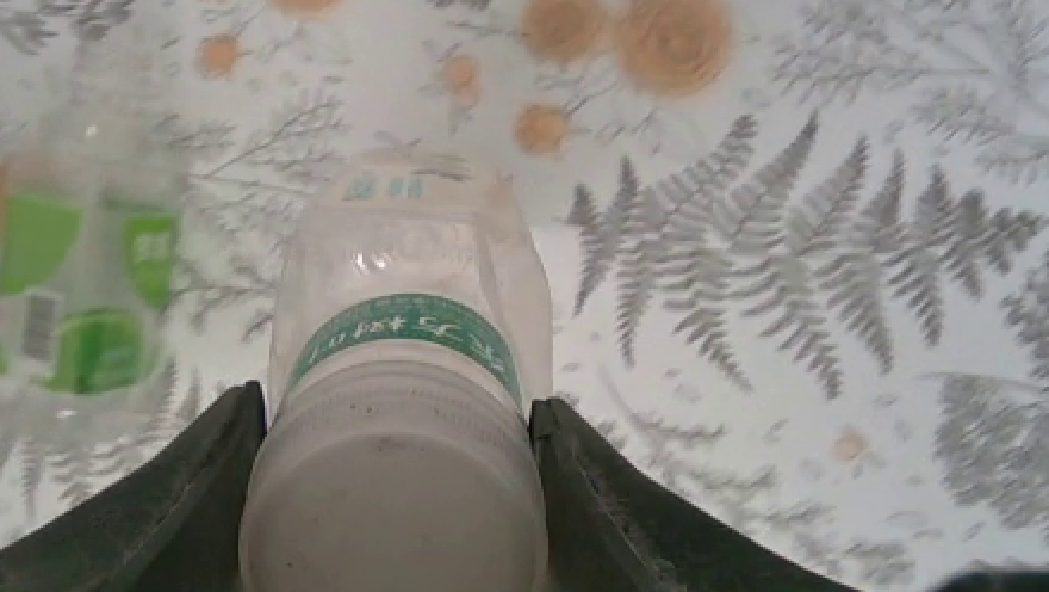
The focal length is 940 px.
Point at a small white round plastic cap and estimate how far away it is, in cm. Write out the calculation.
Position in the image: (394, 519)
Edge pixels: (241, 527), (544, 527)
Apparent size = 544 - 241 = 303 px
Actual size ≈ 3.7 cm
Distance from the camera = focal length × actual size / apparent size = 940 × 3.7 / 303 = 11.5 cm
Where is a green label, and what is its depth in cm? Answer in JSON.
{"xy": [437, 321], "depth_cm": 13.9}
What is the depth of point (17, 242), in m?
0.362
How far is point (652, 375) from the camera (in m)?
0.353
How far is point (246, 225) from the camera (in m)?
0.396
